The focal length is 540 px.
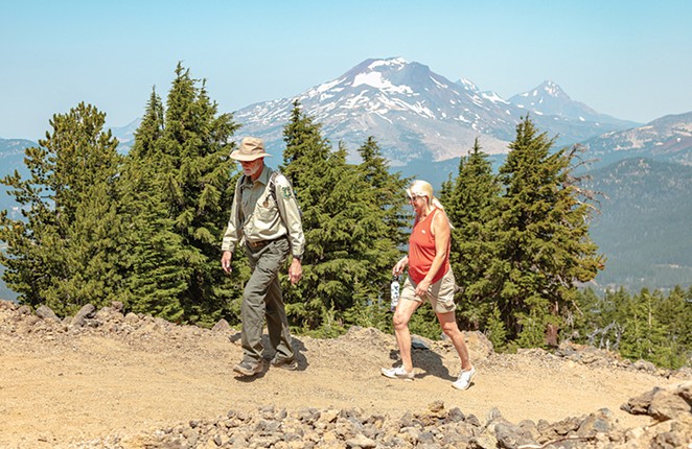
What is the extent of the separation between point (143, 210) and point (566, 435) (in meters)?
19.7

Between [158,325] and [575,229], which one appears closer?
[158,325]

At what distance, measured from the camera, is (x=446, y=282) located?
6.55 meters

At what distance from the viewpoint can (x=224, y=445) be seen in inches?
177

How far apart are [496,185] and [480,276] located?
6.70m

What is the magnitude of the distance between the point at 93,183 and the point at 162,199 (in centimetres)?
419

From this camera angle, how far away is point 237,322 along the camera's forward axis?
2458 cm

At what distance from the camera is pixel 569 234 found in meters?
25.5

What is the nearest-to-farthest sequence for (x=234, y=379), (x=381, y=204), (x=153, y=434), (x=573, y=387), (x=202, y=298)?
(x=153, y=434)
(x=234, y=379)
(x=573, y=387)
(x=202, y=298)
(x=381, y=204)

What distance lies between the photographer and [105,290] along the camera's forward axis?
54.8 feet

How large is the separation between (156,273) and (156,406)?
49.2 ft

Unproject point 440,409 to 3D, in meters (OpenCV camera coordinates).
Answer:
(0.92, 1.81, 5.27)

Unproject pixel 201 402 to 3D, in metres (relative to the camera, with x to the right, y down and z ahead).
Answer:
(-1.47, 1.81, 5.48)

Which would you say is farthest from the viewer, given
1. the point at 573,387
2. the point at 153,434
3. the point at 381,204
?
the point at 381,204

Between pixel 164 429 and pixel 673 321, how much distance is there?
77.3 meters

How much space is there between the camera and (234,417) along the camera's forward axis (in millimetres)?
4969

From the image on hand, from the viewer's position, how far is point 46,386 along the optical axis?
5.64 meters

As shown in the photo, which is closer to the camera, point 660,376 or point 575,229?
point 660,376

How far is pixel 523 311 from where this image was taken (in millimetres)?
25609

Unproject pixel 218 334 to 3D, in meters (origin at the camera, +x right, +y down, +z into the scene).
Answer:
(-2.00, 1.73, 8.48)

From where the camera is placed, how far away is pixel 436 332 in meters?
11.7

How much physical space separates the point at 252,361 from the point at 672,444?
4348mm

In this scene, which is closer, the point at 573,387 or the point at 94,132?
the point at 573,387
